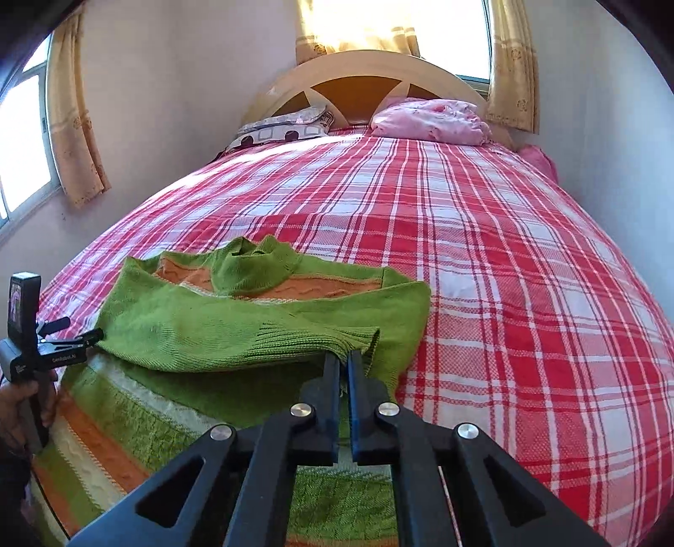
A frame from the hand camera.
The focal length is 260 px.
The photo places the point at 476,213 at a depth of 14.5 inches.
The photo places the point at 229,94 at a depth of 54.3 inches.
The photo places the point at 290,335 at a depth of 6.1 inches.
